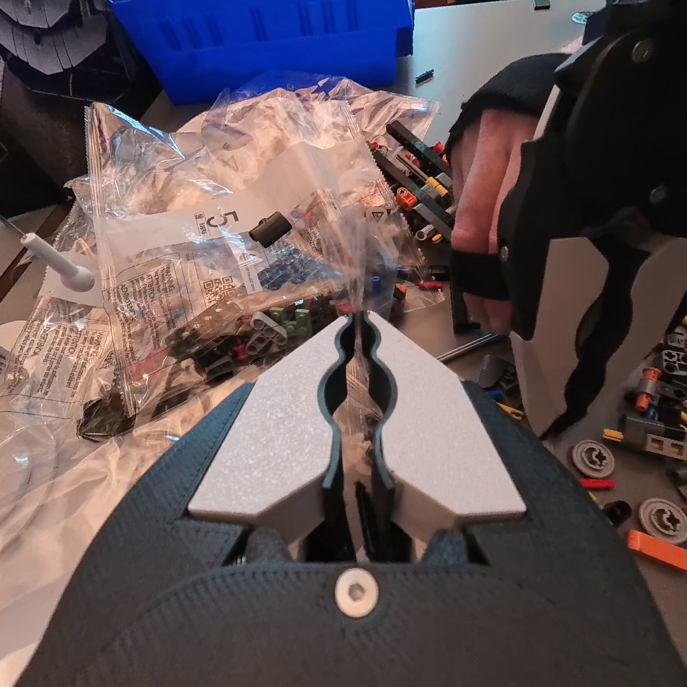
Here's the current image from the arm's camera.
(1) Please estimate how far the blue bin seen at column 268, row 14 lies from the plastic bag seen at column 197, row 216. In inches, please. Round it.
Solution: 10 in
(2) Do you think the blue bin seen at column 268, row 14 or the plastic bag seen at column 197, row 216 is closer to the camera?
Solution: the plastic bag
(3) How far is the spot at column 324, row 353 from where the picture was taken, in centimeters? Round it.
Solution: 11 cm
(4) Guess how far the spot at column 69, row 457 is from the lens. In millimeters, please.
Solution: 199 mm
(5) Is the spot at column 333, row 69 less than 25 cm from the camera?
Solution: no
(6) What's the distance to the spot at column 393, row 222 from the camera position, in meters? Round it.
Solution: 0.23 m
